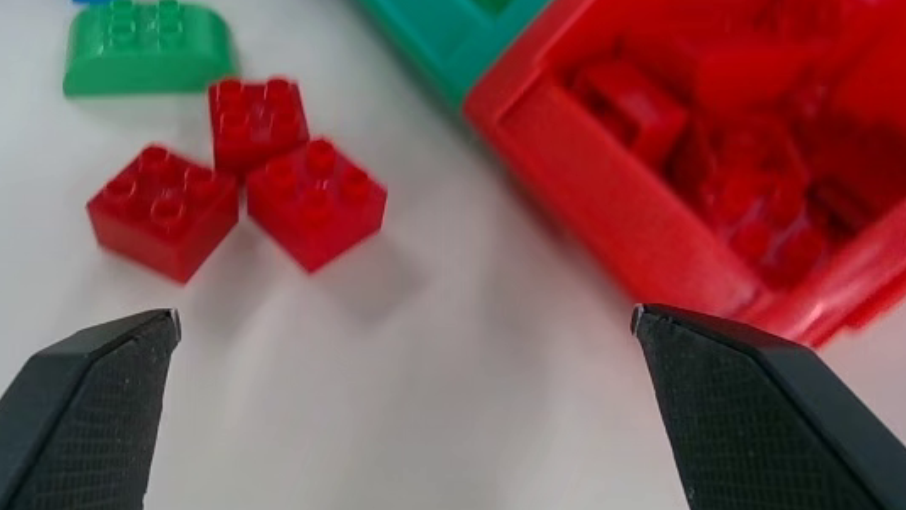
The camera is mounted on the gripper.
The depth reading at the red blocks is 20.2 cm.
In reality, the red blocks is 3.6 cm wide.
